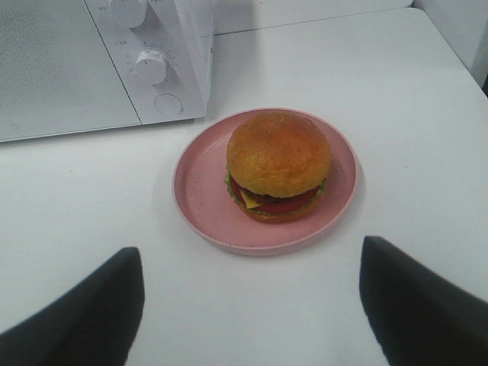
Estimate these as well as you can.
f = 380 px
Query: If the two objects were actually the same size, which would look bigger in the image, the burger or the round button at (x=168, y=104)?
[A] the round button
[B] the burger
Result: B
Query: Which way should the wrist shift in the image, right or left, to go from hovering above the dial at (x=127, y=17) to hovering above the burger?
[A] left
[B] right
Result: B
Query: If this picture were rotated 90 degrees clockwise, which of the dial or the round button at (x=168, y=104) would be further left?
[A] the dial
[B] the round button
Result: B
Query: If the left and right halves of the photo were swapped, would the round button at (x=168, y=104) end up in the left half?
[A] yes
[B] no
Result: B
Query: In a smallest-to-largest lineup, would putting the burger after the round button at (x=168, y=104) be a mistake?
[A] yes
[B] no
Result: B
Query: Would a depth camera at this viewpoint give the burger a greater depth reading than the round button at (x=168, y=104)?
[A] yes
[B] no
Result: B
